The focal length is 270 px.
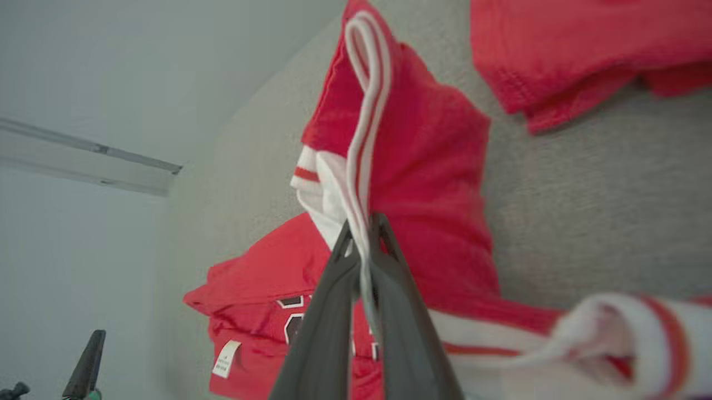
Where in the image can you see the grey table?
(584, 221)

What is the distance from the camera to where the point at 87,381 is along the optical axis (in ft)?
1.168

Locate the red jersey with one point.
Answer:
[423,166]
